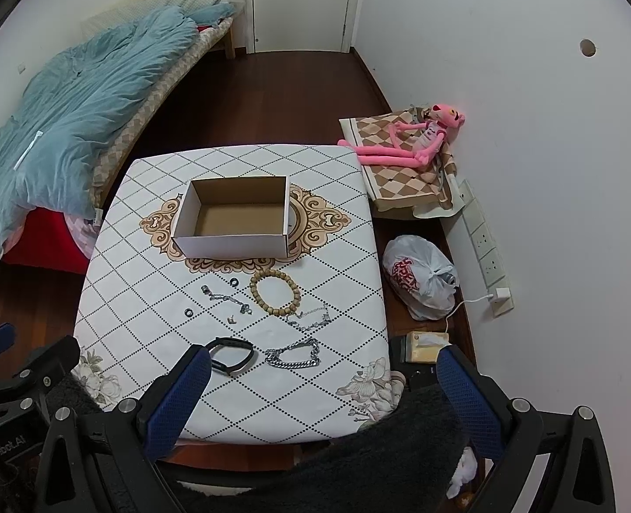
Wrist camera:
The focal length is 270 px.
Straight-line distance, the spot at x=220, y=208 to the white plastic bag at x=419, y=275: 0.560 m.
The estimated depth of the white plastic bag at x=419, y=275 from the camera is 0.736 m.
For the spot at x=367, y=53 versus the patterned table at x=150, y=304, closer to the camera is the patterned table at x=150, y=304.
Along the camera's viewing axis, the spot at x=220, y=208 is 0.485 m out.
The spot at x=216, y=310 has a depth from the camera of 0.394 m.
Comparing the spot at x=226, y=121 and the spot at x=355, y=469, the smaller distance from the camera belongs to the spot at x=355, y=469.
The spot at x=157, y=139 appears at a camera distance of 1.247 m.
